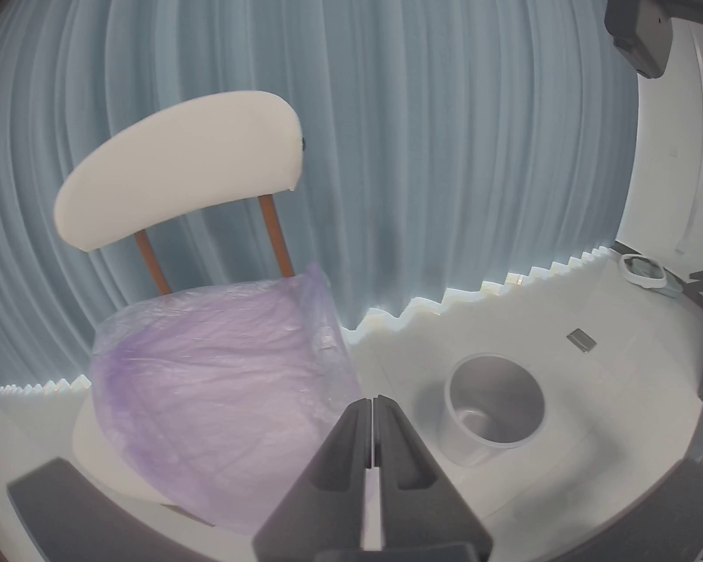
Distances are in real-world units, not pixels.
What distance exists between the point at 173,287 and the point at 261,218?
14.06 inches

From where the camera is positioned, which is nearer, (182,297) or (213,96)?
(213,96)

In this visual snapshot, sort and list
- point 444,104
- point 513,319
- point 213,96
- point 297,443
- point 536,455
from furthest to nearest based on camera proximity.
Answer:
point 513,319, point 444,104, point 536,455, point 213,96, point 297,443

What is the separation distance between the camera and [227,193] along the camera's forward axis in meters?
0.351

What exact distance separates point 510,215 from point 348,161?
2.507 ft

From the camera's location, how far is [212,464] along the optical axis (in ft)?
0.527

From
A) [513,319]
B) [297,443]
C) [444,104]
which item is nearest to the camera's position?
[297,443]

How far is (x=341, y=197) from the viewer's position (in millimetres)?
619

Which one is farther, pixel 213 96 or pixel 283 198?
pixel 283 198

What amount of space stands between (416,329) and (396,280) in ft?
0.772

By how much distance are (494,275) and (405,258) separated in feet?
1.874

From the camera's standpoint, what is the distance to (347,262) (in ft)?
2.390

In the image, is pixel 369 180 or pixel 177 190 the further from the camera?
pixel 369 180

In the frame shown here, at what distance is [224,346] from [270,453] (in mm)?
161

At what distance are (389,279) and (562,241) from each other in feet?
3.694

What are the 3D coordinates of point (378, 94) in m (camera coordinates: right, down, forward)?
(0.070, -0.538, 0.537)

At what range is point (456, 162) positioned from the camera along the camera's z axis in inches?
26.24

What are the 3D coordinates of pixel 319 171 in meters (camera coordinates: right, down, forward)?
(-0.093, -0.307, 0.600)

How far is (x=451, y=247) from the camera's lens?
32.43 inches

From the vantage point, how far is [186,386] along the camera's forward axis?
0.229 meters

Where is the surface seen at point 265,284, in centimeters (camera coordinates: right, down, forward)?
(-16.2, 0.6, 41.6)

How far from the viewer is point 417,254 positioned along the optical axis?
898mm

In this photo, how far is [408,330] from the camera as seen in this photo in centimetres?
90.3
